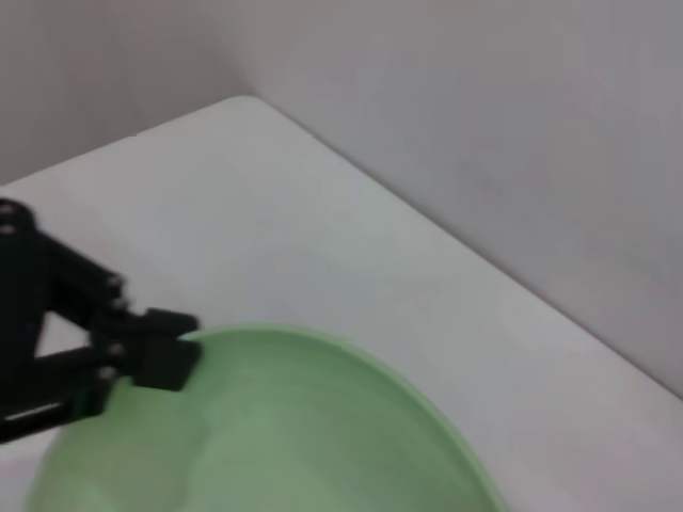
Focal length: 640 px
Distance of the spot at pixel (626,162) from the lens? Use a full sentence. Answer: The camera sees the spot at pixel (626,162) at a depth of 14.6 inches.
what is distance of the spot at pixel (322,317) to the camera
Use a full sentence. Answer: In this image, the depth of the spot at pixel (322,317) is roughly 18.1 inches.
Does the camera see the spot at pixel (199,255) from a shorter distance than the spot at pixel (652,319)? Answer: No
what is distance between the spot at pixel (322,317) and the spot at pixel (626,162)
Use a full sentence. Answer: Between the spot at pixel (322,317) and the spot at pixel (626,162), the distance is 8.7 inches.
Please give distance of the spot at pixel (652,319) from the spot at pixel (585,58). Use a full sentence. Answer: The spot at pixel (652,319) and the spot at pixel (585,58) sit about 6.9 inches from each other.
